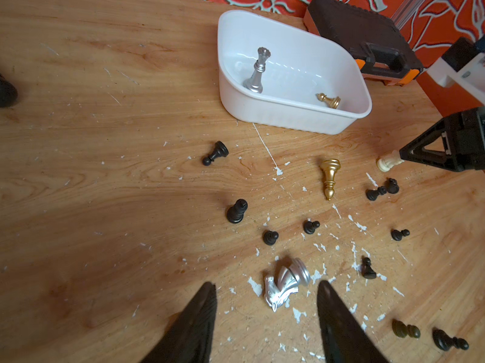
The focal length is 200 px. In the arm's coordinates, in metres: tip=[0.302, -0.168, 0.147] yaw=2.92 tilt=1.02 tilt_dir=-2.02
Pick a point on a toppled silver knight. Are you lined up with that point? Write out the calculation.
Toppled silver knight: at (285, 283)
Where the gripper would land if lowered vertically: (220, 294)
Error right in the picture ≈ 0.065 m
Error up in the picture ≈ 0.009 m
Picture right, in the arm's axes = (cos(yaw), sin(yaw)) = (cos(2.92), sin(2.92)) = (-0.976, 0.220)
Picture up, in the arm's axes = (-sin(yaw), cos(yaw)) = (-0.220, -0.976)
Move = error right * picture right + error up * picture up = 0.065 * (-0.976, 0.220) + 0.009 * (-0.220, -0.976) = (-0.065, 0.006) m
Goal = tip + move = (0.302, -0.168) + (-0.065, 0.006) = (0.237, -0.162) m
Length of the move = sqrt((-0.065)^2 + 0.006^2) = 0.065 m
Lined up (within 0.02 m)? 0.065 >= 0.02, so no
